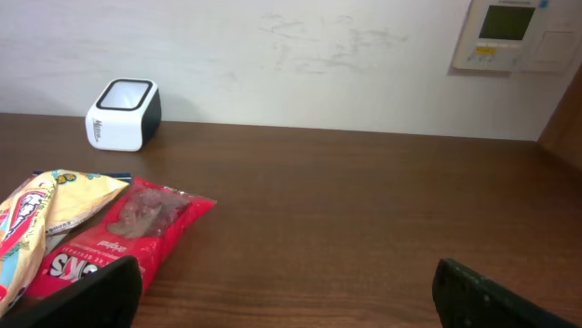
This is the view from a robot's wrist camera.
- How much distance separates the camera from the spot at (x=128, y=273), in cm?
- Estimated at 8.7 cm.
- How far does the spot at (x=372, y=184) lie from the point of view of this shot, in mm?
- It's about 466 mm away.
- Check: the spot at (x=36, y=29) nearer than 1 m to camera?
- Yes.
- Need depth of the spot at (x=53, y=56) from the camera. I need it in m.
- About 0.551 m.
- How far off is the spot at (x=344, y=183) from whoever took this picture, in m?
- The camera is 0.462 m from the spot at (x=344, y=183).
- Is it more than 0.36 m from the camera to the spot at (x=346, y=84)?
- Yes.
